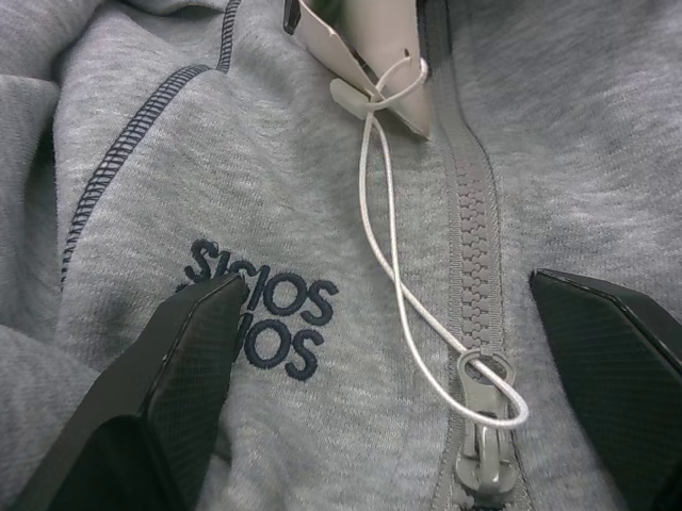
(1) Out of the spot at pixel (66, 361) and the spot at pixel (335, 65), which is closer in? Tell me briefly.
Solution: The spot at pixel (66, 361).
(2) Report the depth value at the dark logo at (261, 309). In m, please. Tell me briefly.
Solution: Maybe 0.104 m.
(3) what is distance of the spot at pixel (242, 43) to the camera
In m, please. Tell me briefly.
Solution: Roughly 0.141 m from the viewpoint.
(4) Given the spot at pixel (183, 397) and the spot at pixel (286, 192), return the one farther from the camera. Tell me briefly.
Solution: The spot at pixel (286, 192), by depth.
(5) Is the spot at pixel (106, 259) more than 0.036 m from where the picture was taken? Answer yes or no.
Solution: yes
